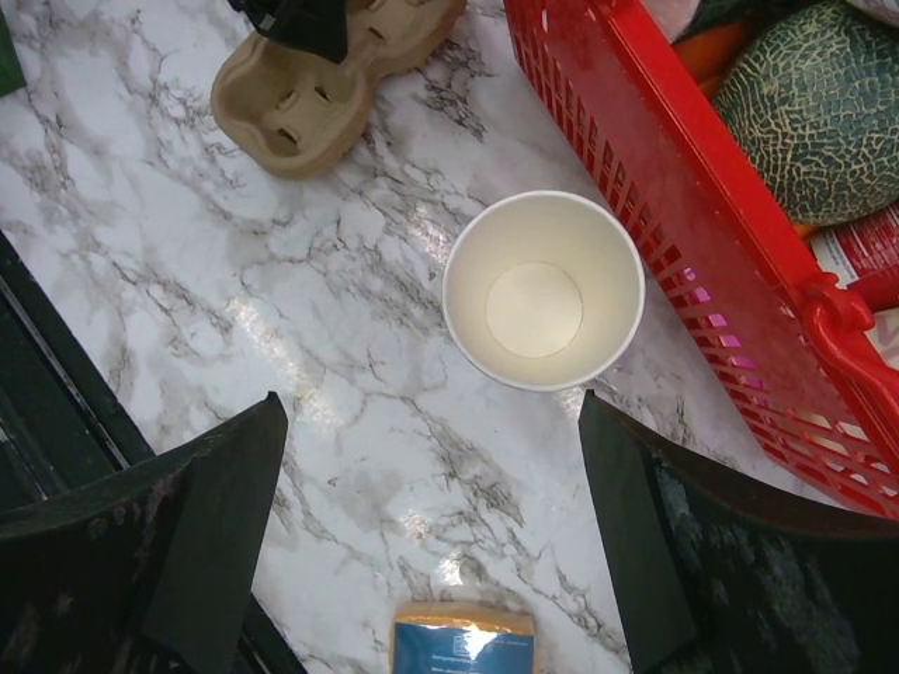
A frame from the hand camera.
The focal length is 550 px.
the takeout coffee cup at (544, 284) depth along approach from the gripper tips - 16.6 cm
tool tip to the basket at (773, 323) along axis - 8.6 cm
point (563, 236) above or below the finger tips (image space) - Above
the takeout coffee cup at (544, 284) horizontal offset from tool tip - Right 6.4 cm
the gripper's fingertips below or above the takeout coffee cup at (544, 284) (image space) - Below
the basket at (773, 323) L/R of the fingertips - Right
